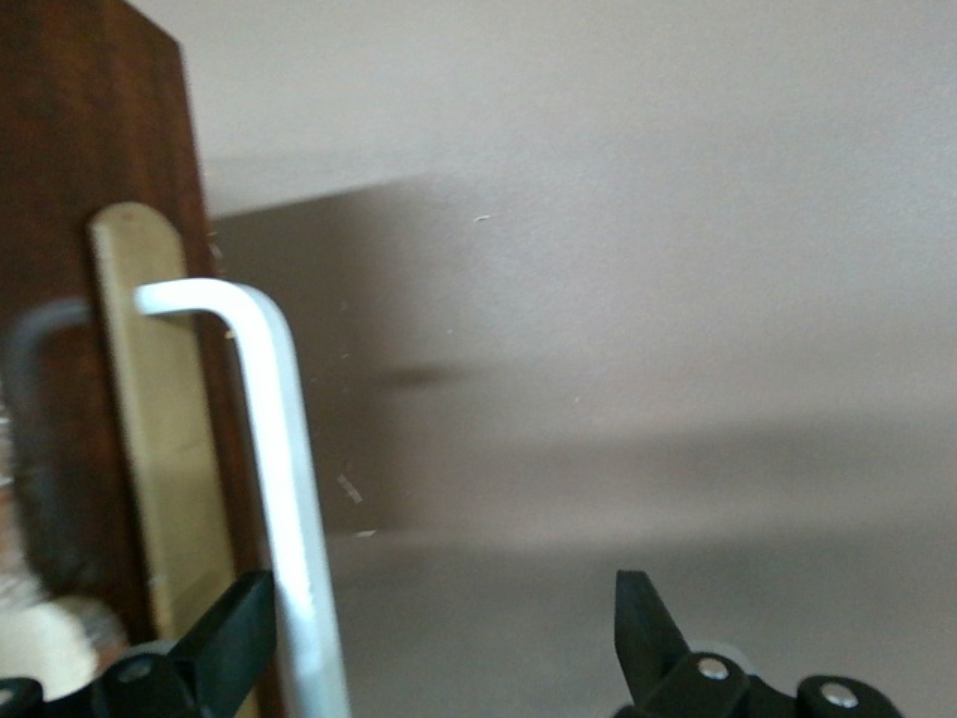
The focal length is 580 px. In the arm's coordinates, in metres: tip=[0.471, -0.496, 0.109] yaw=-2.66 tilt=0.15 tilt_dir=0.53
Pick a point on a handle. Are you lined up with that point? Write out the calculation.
Handle: pixel (310, 651)
Going straight down, the gripper lands at: (499, 469)
Error right in the image ≈ -0.029 m
Error up in the image ≈ -0.005 m
Image right, in the arm's axes = (cos(yaw), sin(yaw)) = (cos(-2.66), sin(-2.66)) = (-0.886, -0.463)
Image up, in the arm's axes = (-sin(yaw), cos(yaw)) = (0.463, -0.886)
Move = error right × image right + error up × image up = -0.029 × (-0.886, -0.463) + (-0.005) × (0.463, -0.886) = (0.023, 0.018) m
Goal = tip + move = (0.471, -0.496) + (0.023, 0.018) = (0.494, -0.478) m
Distance to move = √(0.023² + 0.018²) = 0.029 m
Lined up (within 0.02 m)? 0.029 ≥ 0.02, so no
